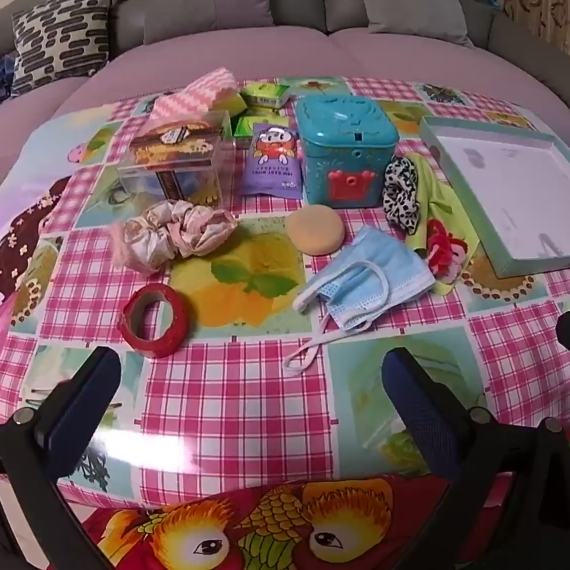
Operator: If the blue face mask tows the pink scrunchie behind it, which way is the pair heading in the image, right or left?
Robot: right
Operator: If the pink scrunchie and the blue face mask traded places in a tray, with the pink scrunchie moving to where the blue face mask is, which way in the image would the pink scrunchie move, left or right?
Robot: right
